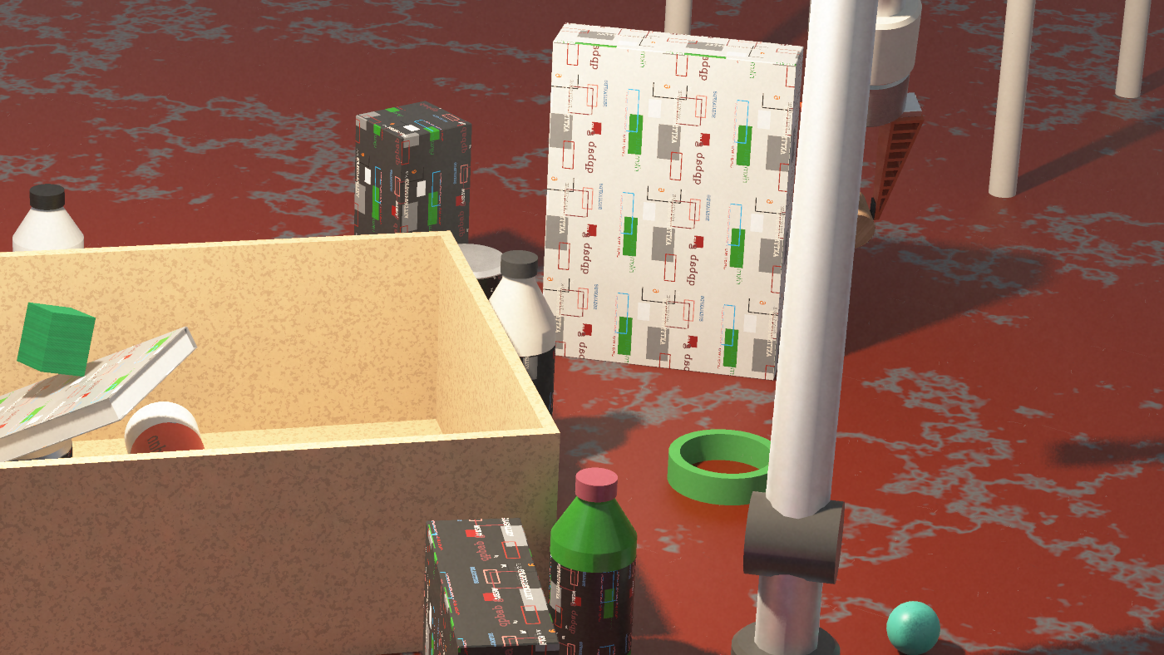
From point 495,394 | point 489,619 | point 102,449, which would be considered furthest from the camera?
point 102,449

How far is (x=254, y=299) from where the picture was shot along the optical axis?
264.1cm

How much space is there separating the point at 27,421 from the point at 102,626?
20.6 cm

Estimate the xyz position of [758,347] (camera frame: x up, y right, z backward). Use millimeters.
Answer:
(-18, 155, -2824)

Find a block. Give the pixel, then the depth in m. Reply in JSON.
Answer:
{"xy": [56, 339], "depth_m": 2.464}

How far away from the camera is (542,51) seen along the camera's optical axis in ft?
12.00

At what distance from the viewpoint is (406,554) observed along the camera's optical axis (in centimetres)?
232.2

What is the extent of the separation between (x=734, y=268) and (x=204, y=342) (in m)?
0.47

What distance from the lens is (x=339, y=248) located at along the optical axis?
2641 mm

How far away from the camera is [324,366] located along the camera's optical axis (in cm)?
267.9

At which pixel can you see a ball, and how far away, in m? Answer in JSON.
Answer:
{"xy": [913, 627], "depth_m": 2.360}

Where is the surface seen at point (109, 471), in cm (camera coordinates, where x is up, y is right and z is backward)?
(-10.1, -33.0, -224.1)

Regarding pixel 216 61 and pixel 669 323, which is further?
pixel 216 61

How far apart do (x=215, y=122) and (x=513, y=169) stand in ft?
1.10

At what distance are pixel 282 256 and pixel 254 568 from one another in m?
0.41

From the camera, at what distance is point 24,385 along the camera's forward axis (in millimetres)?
2623

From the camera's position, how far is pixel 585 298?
111.70 inches

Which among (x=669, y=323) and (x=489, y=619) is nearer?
(x=489, y=619)

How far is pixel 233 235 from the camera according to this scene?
121.93 inches
